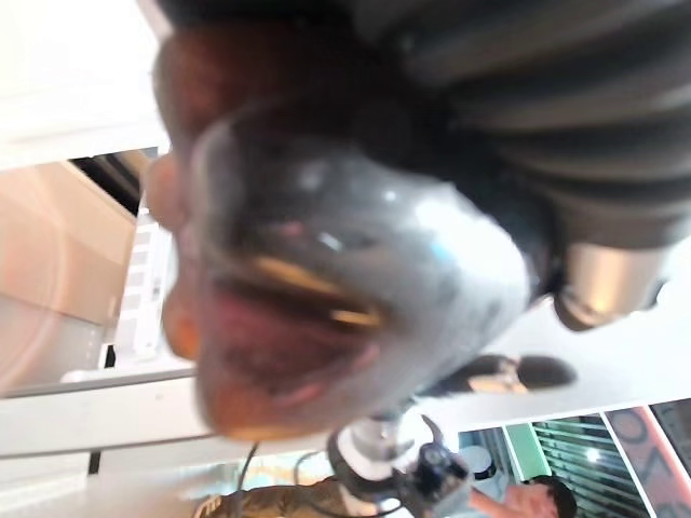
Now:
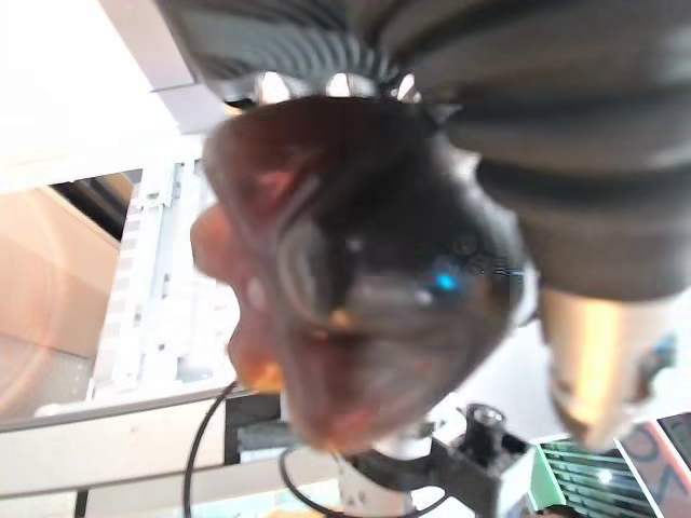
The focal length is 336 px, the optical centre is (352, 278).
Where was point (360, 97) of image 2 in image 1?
moved
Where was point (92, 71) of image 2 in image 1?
[112, 48]
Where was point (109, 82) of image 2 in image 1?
[128, 59]
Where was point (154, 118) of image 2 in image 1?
hidden
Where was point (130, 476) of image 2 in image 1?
[156, 438]
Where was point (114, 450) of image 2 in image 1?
[142, 414]
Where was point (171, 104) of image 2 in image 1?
hidden
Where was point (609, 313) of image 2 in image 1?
moved
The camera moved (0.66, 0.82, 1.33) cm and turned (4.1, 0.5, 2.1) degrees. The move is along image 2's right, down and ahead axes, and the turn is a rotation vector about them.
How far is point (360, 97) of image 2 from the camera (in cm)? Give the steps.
Match in image 1: it moved, so can't triangulate
Depth ≈ 7.4 cm
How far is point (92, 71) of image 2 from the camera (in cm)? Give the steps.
Match in image 1: (112, 48)
Lens distortion: small
With the camera's turn undone = (112, 48) rotated by (-4.1, -0.5, -2.1) degrees = (111, 89)
Parallax in x = 111 - 92 = 19 px
Pixels from centre = 111 - 352 = -241 px
Depth = (focal length × move right - pixels from centre × move ahead) / parallax = (336 × 0.66 - (-241) × 1.33) / 19 = (221.76 - (-320.53)) / 19 = 542.29 / 19 = 28.5 cm
